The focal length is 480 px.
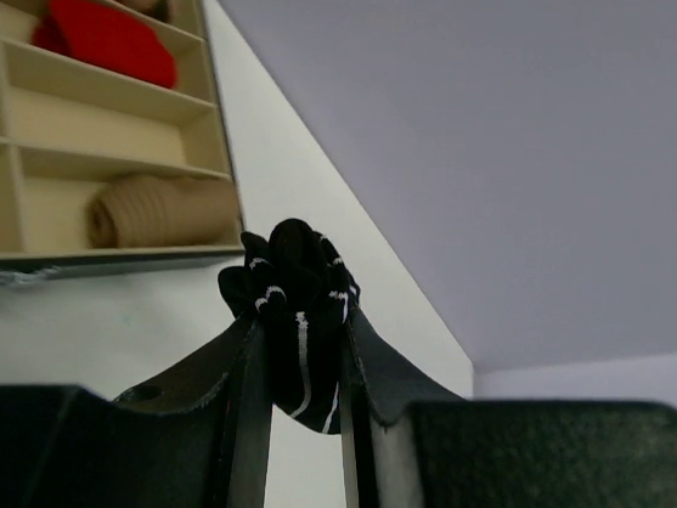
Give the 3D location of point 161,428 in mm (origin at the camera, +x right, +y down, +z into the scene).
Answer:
(-12, 12, 32)

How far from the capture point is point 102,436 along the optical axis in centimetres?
3.2

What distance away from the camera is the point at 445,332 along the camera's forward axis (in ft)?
2.83

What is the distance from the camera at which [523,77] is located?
0.50 m

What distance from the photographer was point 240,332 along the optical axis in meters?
0.11

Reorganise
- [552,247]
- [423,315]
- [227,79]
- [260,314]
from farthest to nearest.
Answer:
[423,315], [552,247], [227,79], [260,314]

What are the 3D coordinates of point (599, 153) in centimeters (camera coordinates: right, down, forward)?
(30.1, -11.6, 54.9)

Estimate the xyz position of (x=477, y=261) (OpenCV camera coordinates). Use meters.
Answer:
(0.210, 0.012, 0.727)

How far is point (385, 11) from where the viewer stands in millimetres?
473

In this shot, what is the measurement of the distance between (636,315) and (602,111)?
395mm

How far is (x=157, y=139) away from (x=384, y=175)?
330mm

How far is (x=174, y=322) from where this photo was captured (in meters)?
0.36

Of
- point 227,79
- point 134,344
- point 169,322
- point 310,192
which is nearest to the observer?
point 134,344

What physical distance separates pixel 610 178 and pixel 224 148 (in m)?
0.46

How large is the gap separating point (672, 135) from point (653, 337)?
41.2 cm

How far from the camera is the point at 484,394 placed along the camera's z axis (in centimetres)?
95.3

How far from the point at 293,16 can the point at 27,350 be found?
403 millimetres

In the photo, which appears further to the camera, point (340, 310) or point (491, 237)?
point (491, 237)

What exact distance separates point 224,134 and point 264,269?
0.904 ft

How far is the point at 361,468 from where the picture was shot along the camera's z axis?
3.1 cm

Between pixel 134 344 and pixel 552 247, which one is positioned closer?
pixel 134 344

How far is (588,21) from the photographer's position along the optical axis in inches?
17.52

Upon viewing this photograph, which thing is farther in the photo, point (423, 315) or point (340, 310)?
point (423, 315)
